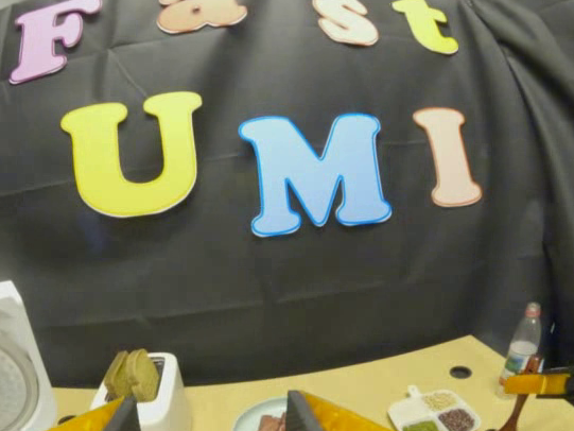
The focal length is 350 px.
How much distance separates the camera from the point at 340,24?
2.557ft

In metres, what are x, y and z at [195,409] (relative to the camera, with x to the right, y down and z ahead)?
(-0.176, 0.470, 0.597)

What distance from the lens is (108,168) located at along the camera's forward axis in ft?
2.283

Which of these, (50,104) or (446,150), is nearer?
(50,104)

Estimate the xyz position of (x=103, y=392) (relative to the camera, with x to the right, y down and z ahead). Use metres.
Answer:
(-0.280, 0.319, 0.411)

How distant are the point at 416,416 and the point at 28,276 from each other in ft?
3.094

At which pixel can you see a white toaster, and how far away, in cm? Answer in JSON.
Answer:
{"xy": [151, 414], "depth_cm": 37.1}

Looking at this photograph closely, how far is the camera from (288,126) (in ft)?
2.472

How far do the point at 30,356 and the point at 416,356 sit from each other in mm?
837

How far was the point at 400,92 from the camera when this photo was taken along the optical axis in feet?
2.645

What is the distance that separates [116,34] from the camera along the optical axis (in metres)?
0.715

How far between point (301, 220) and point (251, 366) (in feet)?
1.433

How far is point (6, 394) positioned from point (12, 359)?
0.195ft

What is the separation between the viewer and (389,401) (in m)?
0.578

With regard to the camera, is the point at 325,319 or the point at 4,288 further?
the point at 325,319

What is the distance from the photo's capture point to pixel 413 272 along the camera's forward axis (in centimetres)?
82.3

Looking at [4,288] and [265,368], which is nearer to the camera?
[4,288]

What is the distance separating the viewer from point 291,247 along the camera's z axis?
77.4cm
